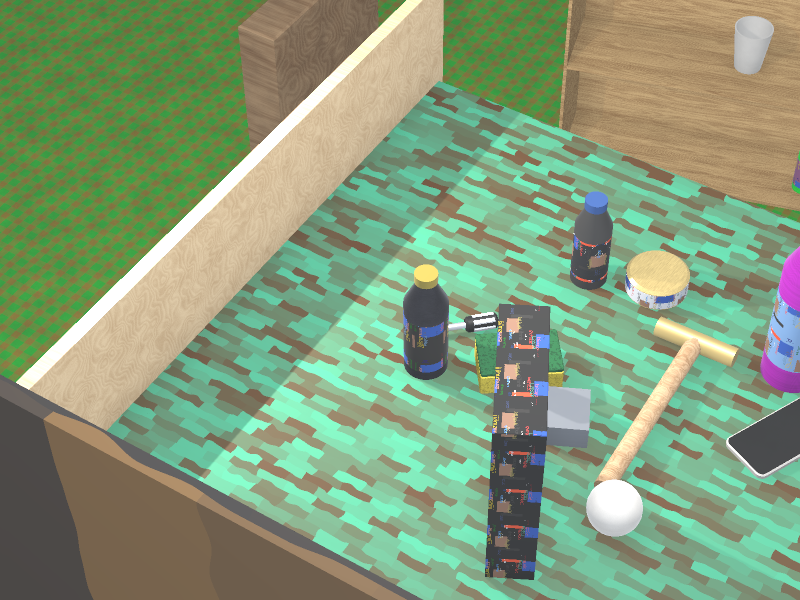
the spot at (668,203) range from camera	2.33m
the block at (568,416) observed depth	2.02m
the bottle at (591,243) observed depth	2.15m
camera range to the screwdriver at (477,322)	2.15m
depth of the box at (518,440)	1.71m
